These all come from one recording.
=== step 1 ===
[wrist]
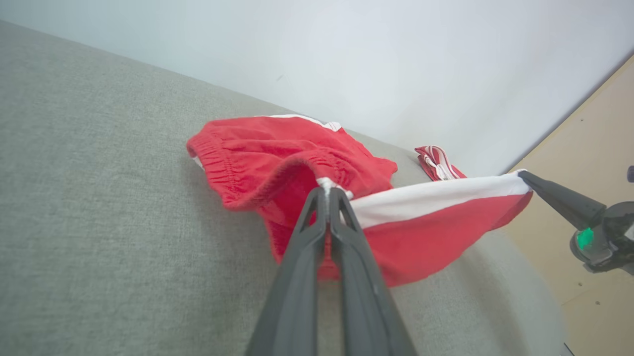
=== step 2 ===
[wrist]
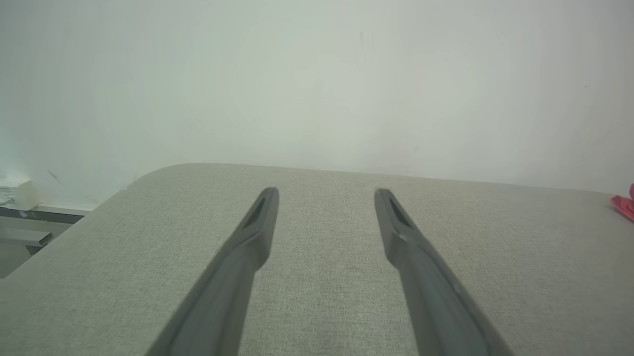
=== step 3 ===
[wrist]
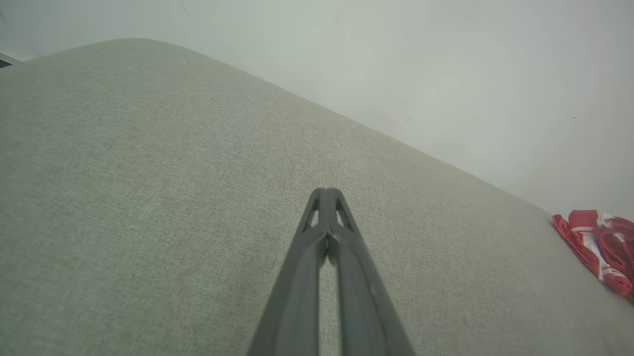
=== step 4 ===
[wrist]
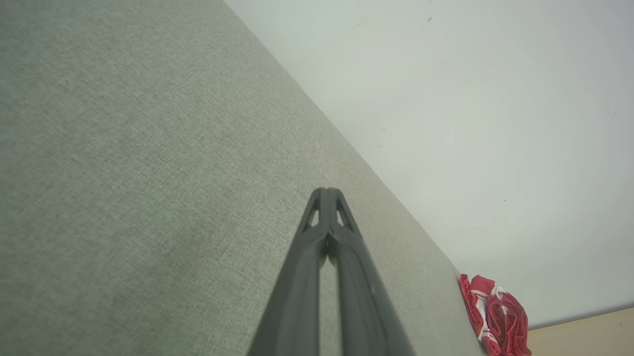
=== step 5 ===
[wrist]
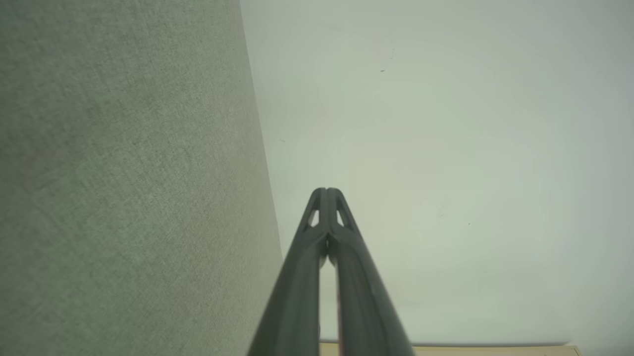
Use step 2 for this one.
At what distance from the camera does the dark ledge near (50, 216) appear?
Roughly 29 in from the viewpoint.
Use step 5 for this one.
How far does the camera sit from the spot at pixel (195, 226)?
About 9 in.
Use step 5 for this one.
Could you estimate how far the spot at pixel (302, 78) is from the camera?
The camera is 22 in from the spot at pixel (302, 78).
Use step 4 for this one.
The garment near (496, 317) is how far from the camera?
20 in or so.
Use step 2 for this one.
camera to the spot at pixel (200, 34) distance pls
I'd estimate 21 in.
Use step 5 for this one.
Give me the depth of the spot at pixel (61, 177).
Roughly 4 in from the viewpoint.
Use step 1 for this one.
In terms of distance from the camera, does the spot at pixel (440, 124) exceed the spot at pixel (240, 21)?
yes
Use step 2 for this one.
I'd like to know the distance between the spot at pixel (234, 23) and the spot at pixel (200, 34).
Roughly 3 in in a straight line.
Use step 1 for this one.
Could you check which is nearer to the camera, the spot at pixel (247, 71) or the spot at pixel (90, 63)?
That would be the spot at pixel (90, 63).
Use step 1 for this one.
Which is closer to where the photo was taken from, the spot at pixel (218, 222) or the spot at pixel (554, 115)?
The spot at pixel (218, 222).
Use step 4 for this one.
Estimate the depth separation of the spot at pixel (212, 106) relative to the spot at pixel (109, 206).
Something like 3 in.
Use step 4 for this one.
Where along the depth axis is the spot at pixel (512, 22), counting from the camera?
Depth: 19 in.
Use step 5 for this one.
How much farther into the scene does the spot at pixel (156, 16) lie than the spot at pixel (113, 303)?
Estimated 1 in.
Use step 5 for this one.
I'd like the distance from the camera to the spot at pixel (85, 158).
5 in from the camera.
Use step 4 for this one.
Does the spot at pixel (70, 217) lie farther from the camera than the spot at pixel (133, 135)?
no
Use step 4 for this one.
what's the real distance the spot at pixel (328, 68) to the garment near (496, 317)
I get 26 in.
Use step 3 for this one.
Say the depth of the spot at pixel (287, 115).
The depth is 13 in.
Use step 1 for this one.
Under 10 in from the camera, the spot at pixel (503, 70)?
no
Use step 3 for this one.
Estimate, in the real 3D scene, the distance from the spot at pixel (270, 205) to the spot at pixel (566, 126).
Around 33 in, point to point.
